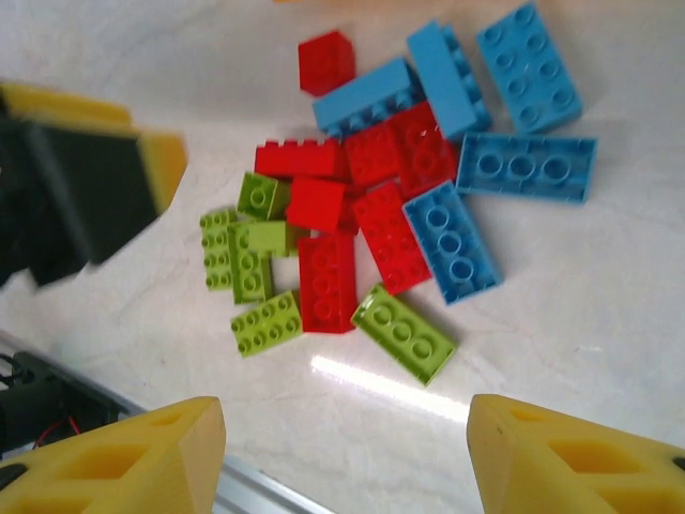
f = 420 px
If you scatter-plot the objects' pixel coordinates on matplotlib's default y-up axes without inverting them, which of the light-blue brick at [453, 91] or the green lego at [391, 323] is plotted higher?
the green lego

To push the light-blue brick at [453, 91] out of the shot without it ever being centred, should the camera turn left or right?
left

